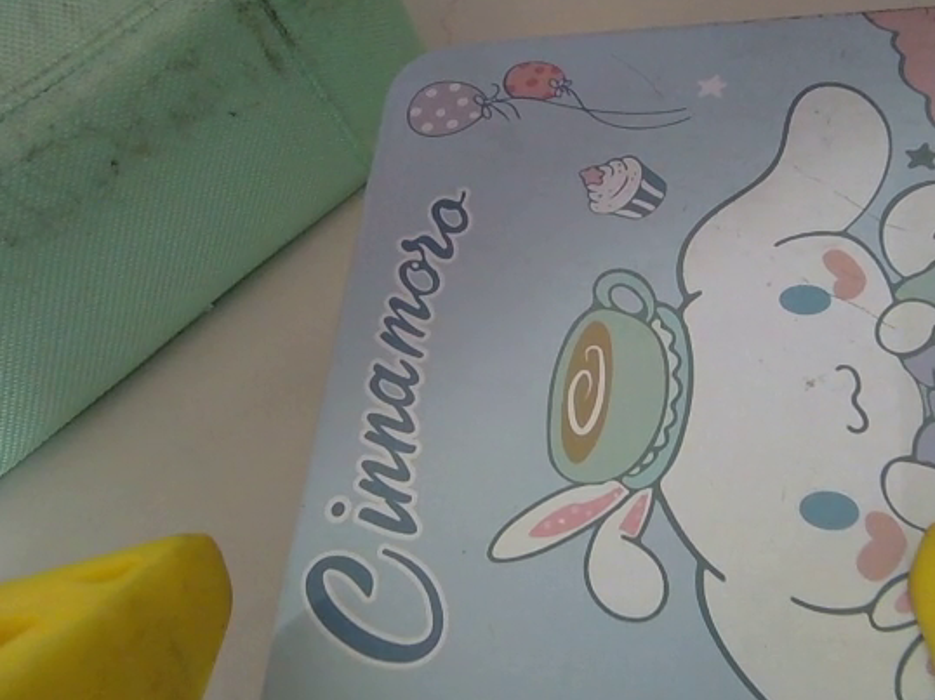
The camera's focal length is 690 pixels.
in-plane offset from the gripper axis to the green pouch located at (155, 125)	4.2 inches to the left, 1.5 inches up
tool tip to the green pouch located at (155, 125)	6.1 inches
